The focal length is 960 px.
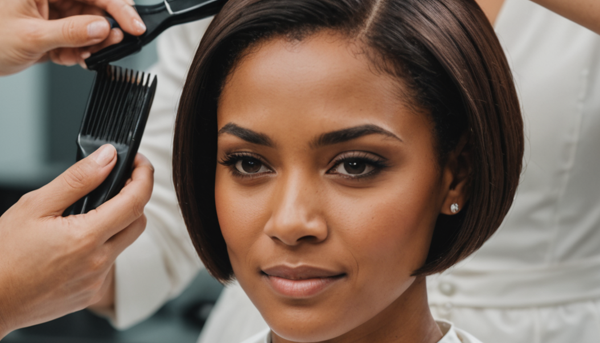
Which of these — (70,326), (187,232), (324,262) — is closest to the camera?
(324,262)

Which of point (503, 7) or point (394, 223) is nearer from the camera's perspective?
point (394, 223)

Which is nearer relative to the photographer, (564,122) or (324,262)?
(324,262)

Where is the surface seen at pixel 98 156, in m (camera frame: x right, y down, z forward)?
(-0.23, -0.02, 1.10)

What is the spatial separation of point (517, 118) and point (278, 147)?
0.29 metres

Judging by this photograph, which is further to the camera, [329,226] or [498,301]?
[498,301]

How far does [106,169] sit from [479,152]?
0.43 m

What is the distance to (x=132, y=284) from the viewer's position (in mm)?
1448

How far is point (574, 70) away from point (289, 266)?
605 mm

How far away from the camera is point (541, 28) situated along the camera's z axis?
1452 millimetres

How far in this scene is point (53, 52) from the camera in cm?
130

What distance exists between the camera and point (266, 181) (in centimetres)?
112

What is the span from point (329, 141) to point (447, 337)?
0.34 metres

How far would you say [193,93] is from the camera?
45.9 inches

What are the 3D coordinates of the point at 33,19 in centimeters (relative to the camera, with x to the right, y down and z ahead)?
(-35, -20, 127)

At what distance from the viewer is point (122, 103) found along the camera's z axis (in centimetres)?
117

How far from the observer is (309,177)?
1074mm

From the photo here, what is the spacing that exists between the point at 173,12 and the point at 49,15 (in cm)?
26

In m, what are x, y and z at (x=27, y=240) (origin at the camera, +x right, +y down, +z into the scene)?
(-0.30, 0.07, 1.04)

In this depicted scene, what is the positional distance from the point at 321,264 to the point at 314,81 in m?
0.20

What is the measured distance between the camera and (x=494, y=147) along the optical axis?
1117mm

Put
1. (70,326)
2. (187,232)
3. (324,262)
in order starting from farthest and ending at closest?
(70,326) → (187,232) → (324,262)

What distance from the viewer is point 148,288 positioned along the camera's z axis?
4.86 feet
